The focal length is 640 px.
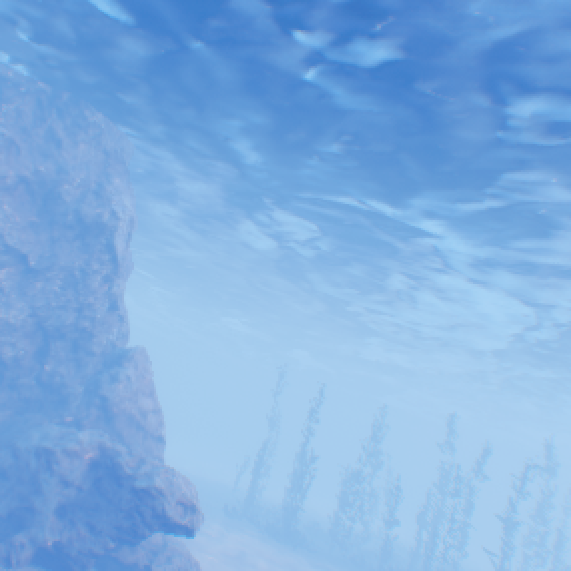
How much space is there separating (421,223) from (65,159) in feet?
39.2

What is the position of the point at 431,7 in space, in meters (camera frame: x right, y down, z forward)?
(2.53, -5.04, 12.08)

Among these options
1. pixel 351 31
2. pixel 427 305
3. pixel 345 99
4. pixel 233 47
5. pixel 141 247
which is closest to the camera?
pixel 351 31

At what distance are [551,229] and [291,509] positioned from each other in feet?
58.7

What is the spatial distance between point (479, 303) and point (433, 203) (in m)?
10.7

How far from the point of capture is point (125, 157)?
21.5m

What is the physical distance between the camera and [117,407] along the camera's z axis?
18775 mm

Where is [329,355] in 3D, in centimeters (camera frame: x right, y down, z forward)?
(360, 645, 6061)

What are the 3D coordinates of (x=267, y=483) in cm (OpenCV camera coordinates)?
(-203, 1782, 5822)

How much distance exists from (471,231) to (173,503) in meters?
13.2

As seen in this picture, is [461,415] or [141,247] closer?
[141,247]

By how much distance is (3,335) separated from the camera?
56.2 ft

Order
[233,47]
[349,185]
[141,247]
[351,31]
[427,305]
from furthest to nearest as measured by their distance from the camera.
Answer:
[141,247] > [427,305] > [349,185] > [233,47] > [351,31]

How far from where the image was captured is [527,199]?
18.7 metres

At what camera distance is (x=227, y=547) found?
24.2 metres

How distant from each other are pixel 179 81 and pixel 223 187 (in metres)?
7.42

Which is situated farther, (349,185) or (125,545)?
(349,185)

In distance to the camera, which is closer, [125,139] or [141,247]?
[125,139]

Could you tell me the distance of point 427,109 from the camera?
50.7 feet

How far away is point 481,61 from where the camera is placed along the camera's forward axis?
1328 cm

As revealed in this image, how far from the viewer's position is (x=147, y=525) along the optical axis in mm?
14468

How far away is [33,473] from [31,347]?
13.6ft

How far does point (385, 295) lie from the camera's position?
109ft
